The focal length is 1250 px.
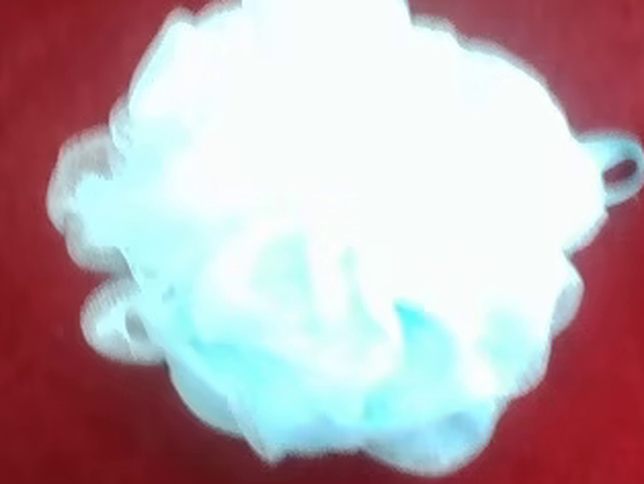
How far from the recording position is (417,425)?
33.4cm

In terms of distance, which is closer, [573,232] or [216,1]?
[573,232]

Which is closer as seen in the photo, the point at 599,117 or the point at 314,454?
the point at 314,454

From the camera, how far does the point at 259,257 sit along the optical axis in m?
0.314

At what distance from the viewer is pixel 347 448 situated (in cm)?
35.3

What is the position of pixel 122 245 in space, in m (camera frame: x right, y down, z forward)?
(-0.053, 0.001, 0.339)

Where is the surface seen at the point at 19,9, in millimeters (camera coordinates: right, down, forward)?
(-115, -88, 491)

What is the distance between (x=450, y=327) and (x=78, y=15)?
239 millimetres

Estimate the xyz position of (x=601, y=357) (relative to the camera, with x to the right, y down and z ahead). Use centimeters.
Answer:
(8.9, 3.7, 39.6)

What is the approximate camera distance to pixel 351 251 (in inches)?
11.97

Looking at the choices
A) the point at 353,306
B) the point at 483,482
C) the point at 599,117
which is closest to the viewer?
the point at 353,306

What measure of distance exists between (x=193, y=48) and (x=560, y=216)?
0.367ft

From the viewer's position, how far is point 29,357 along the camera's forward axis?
1.344 ft

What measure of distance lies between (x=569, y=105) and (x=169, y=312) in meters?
0.188

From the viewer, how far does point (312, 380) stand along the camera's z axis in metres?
0.318

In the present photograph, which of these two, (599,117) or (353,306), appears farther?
(599,117)

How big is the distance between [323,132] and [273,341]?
0.055 metres

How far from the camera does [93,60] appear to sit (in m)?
0.476

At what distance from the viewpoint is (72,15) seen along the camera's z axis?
0.488m

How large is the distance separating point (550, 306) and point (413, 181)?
0.059 meters

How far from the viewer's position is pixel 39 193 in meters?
0.444

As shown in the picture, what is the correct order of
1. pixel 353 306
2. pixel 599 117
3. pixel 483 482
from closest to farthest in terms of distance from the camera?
pixel 353 306 → pixel 483 482 → pixel 599 117

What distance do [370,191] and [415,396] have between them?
5.6cm
